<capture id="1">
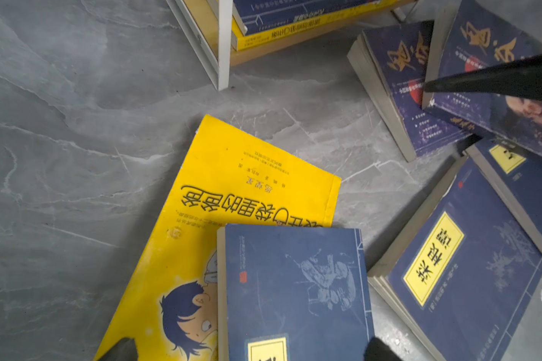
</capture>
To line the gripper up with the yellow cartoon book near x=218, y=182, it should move 3 cm to the left and 1 cm up.
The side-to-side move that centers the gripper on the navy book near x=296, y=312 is 3 cm to the right.
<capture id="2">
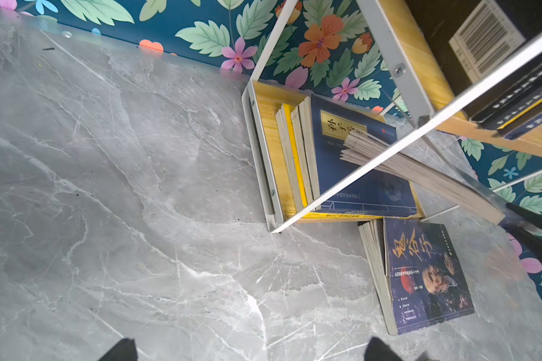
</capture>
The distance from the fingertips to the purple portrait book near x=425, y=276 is 41 cm.
